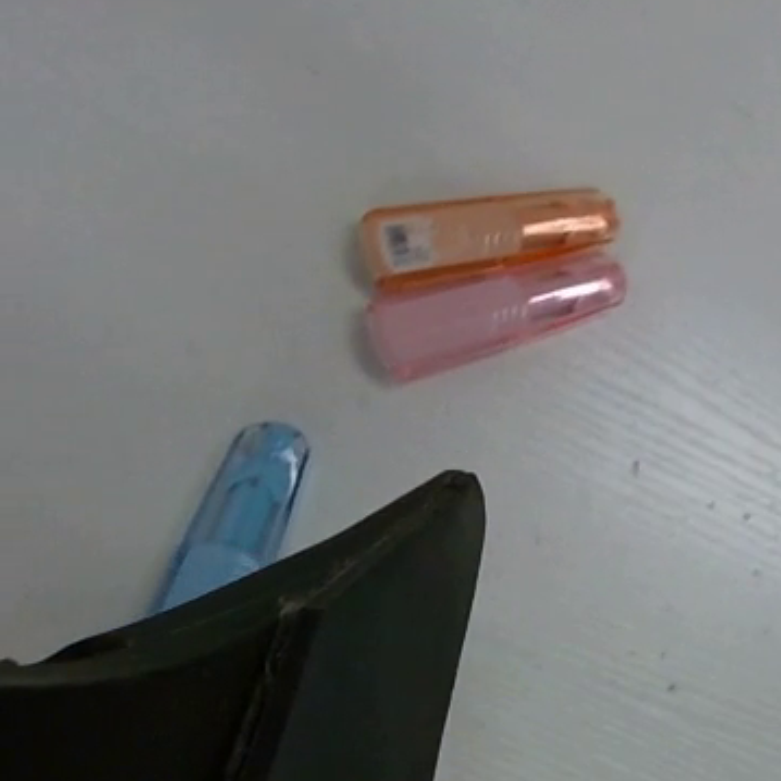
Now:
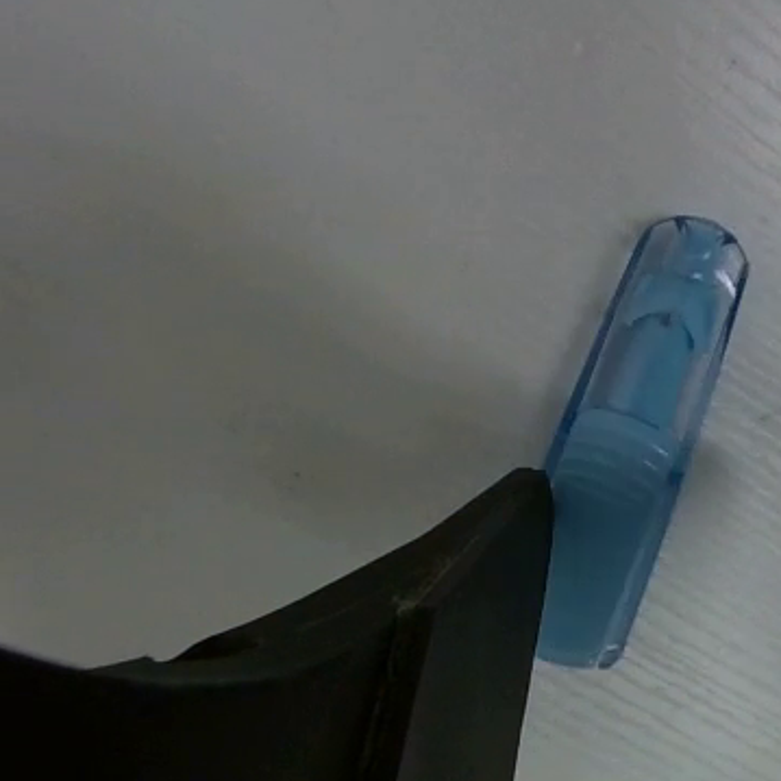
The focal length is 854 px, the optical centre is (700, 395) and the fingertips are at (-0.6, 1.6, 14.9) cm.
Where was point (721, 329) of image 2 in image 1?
[293, 487]
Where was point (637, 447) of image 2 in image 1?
[226, 561]
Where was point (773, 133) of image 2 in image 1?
[323, 375]
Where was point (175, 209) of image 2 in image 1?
out of view
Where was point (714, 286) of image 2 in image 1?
[285, 459]
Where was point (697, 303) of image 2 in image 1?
[274, 470]
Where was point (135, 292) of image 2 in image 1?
out of view
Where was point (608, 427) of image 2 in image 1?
[204, 551]
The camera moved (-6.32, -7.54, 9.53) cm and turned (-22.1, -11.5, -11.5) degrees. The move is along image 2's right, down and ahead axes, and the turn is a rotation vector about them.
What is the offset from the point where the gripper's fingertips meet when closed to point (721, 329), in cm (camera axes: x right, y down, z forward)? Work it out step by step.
In image 1: (293, 487)
Lens distortion: small
With the camera's turn undone = (293, 487) rotated by (22.1, 11.5, 11.5) degrees = (497, 91)
Disparity in y = 91 - 329 = -238 px
Pixels from centre = 91 - 395 = -304 px
Depth = (focal length × move down - pixels from centre × move ahead) / disparity = (854 × (-7.54) - (-304) × 9.53) / (-238) = (-6439.16 - (-2897.12)) / (-238) = -3542.04 / (-238) = 14.9 cm
Right of the camera = (x - centre x) × depth / focal length = (721 - 700) × 14.9 / 854 = 0.4 cm
Down from the camera = (y - centre y) × depth / focal length = (329 - 395) × 14.9 / 854 = -1.2 cm
Offset = (right, down, depth) - fingertips = (0.4, -1.2, 14.9) - (-0.6, 1.6, 14.9) = (1.0, -2.8, 0.0) cm
If I closed now, would that point be between the fingertips? no
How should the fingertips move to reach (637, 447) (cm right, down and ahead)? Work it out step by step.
In image 1: (226, 561)
Lens distortion: small
With the camera's turn undone = (226, 561) rotated by (22.1, 11.5, 11.5) degrees = (435, 153)
Disparity in y = 153 - 447 = -294 px
Pixels from centre = 153 - 395 = -242 px
Depth = (focal length × move down - pixels from centre × move ahead) / disparity = (854 × (-7.54) - (-242) × 9.53) / (-294) = (-6439.16 - (-2306.26)) / (-294) = -4132.9 / (-294) = 14.1 cm
Right of the camera = (x - centre x) × depth / focal length = (637 - 700) × 14.1 / 854 = -1.0 cm
Down from the camera = (y - centre y) × depth / focal length = (447 - 395) × 14.1 / 854 = 0.9 cm
Offset = (right, down, depth) - fingertips = (-1.0, 0.9, 14.1) - (-0.6, 1.6, 14.9) = (-0.4, -0.7, -0.8) cm
If I closed now, would that point be between the fingertips? maybe
